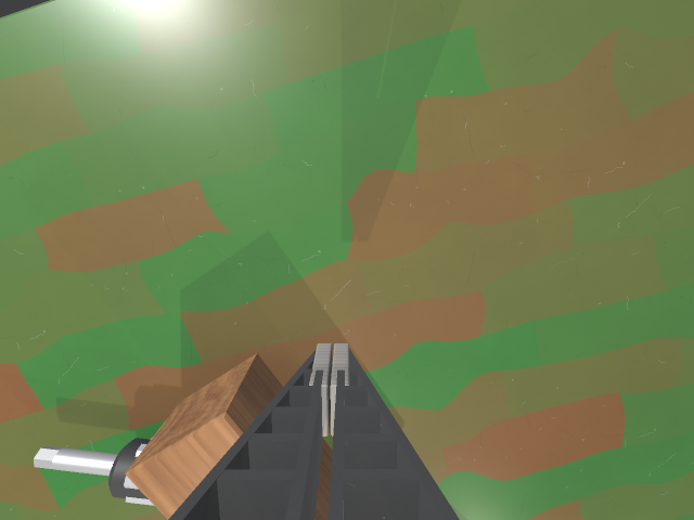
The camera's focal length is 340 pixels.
Lining up the fingers on the block means moving them 1.9 inches to the left and 1.0 inches down.
Measured sideways from the fingers, the position of pixel (110, 395) is 4.9 inches to the left.
Measured from the fingertips in the gripper frame, pixel (133, 293) lies 4.1 inches to the left, 0.7 inches up and 1.5 inches forward.
The gripper-frame vertical offset from the gripper line to pixel (110, 395) comes out to 1.6 inches down.
In the plane normal to the approach direction, the tool must move to align with pixel (586, 512) by 5.8 inches to the right and 4.7 inches down.
For the fingertips to be even with pixel (110, 395), the arm must advance 1.6 inches.
